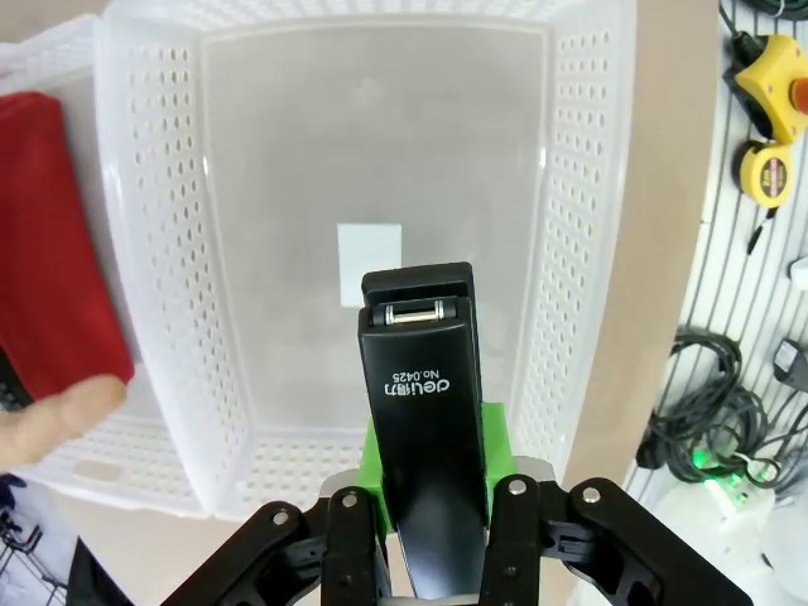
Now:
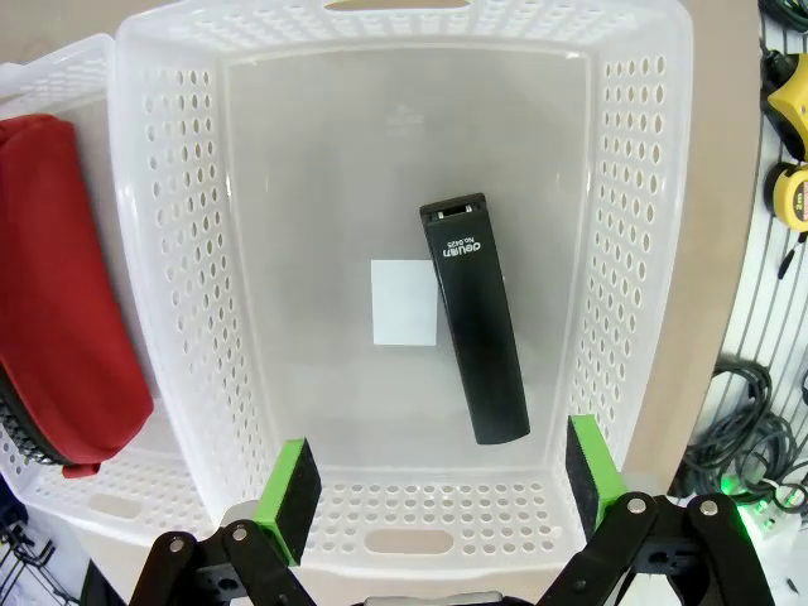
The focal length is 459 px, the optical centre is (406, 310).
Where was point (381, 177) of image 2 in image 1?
[348, 146]
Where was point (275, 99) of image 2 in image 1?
[249, 74]
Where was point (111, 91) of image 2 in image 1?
[97, 68]
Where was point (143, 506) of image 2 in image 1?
[125, 470]
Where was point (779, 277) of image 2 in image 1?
[748, 252]
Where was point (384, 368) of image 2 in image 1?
[352, 328]
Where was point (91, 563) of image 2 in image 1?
[79, 542]
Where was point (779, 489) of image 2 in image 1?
[751, 463]
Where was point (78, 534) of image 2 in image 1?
[63, 508]
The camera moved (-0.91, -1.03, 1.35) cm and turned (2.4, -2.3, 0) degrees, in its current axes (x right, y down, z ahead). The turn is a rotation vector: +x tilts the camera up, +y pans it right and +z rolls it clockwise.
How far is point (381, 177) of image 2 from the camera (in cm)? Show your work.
Same point in image 1: (348, 146)
Lens distortion: too large to triangulate
Estimated depth ~ 21.9 cm
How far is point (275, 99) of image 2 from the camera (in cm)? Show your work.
Same point in image 1: (249, 74)
Lens distortion: too large to triangulate
Estimated depth ~ 20.3 cm
